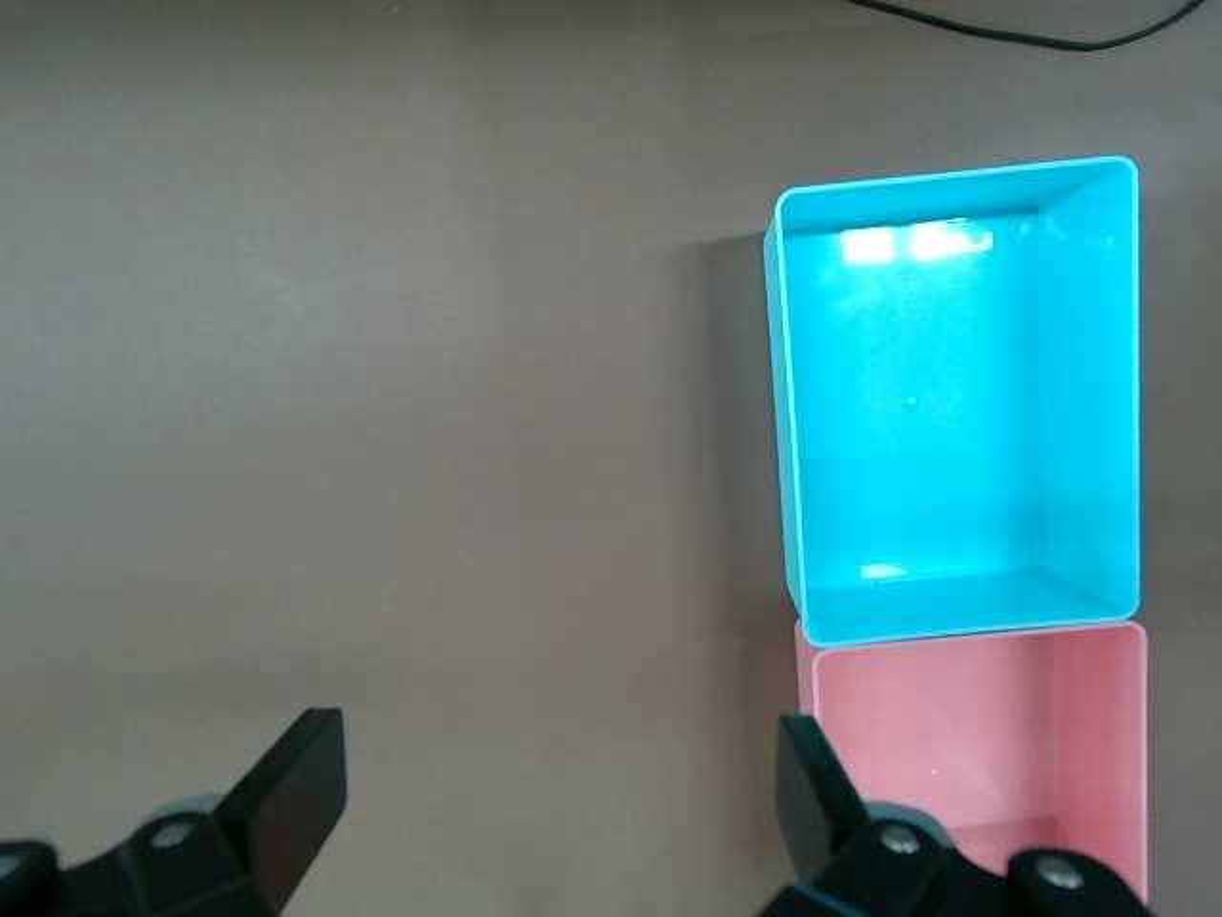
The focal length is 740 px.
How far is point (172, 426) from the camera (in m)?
0.61
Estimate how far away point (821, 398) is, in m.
0.60
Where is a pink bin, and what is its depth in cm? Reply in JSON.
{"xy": [1003, 734], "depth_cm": 63.1}
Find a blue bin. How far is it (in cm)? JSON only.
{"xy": [951, 314], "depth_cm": 59.4}
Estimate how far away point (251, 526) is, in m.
0.62
